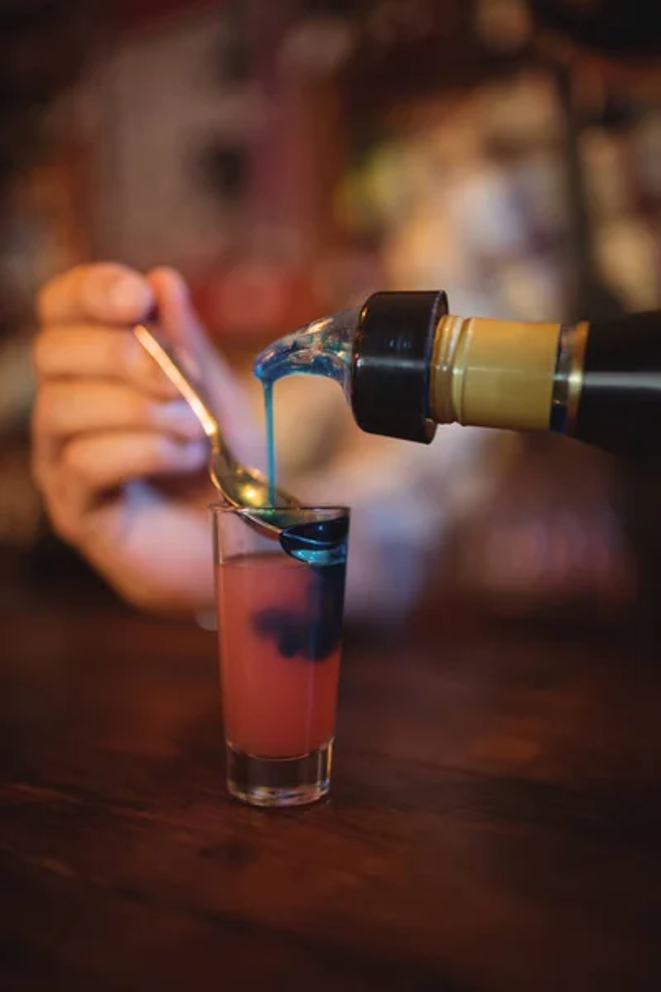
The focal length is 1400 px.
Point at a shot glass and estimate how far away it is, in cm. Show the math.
Pixel: (281, 648)
Edges: (278, 804), (281, 510)
Span in the image = √((281 − 278)² + (804 − 510)²) = 294 px
Actual span ≈ 10.0 cm
Distance from the camera = focal length × actual span / span in the image = 1400 × 10.0 / 294 = 47.6 cm
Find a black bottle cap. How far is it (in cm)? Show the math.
Pixel: (395, 364)
Edges: (389, 437), (402, 293)
Span in the image = √((402 − 389)² + (437 − 293)²) = 145 px
Actual span ≈ 4.6 cm
Distance from the camera = focal length × actual span / span in the image = 1400 × 4.6 / 145 = 44.4 cm
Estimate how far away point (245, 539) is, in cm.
48.3
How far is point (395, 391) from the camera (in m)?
0.444
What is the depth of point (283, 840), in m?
0.442
